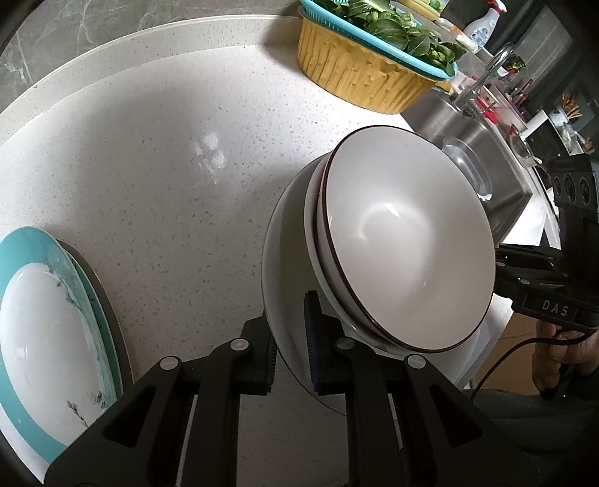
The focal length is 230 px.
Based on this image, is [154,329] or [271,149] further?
[271,149]

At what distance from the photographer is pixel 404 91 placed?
0.237m

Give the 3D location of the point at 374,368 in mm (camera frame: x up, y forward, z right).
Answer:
(-41, 64, 27)

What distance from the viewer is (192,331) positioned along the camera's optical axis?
5.72 inches

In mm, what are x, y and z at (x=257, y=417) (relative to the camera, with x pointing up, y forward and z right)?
(-132, 135, -26)

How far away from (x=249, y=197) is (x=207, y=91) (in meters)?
0.168

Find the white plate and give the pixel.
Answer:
(285, 270)

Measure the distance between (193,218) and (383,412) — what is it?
0.585 feet

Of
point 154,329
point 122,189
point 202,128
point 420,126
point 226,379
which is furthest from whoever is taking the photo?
point 420,126

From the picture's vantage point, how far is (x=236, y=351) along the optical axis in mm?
74

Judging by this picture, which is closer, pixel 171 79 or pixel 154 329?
pixel 154 329

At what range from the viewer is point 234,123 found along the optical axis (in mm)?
217

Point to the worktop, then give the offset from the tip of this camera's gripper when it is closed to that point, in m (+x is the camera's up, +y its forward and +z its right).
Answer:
(150,157), offset (0.117, 0.051, -0.137)

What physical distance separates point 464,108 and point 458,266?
0.733 meters

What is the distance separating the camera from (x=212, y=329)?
15.1cm

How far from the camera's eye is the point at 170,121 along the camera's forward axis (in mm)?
200

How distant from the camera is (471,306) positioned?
113 millimetres

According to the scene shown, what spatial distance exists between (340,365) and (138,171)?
221mm

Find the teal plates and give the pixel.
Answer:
(49, 322)

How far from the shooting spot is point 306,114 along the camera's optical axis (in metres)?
0.249
